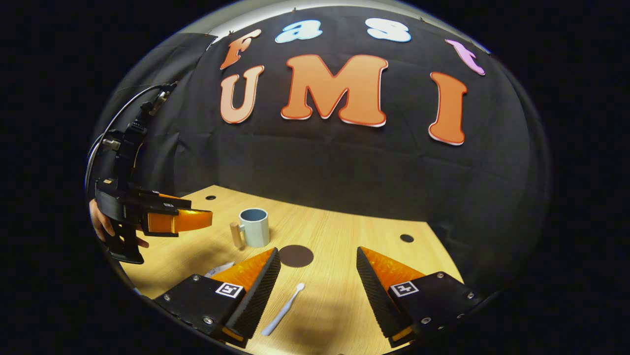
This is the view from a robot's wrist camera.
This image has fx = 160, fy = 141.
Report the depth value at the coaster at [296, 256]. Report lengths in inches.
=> Estimated at 13.9 inches.
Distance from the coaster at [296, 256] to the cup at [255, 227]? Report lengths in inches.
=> Somewhere around 5.1 inches.
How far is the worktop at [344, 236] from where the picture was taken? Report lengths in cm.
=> 45.3 centimetres.
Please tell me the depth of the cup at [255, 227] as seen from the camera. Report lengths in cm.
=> 34.1 centimetres or so.
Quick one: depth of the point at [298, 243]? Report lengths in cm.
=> 40.4 centimetres from the camera.
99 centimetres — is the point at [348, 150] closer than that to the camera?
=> yes
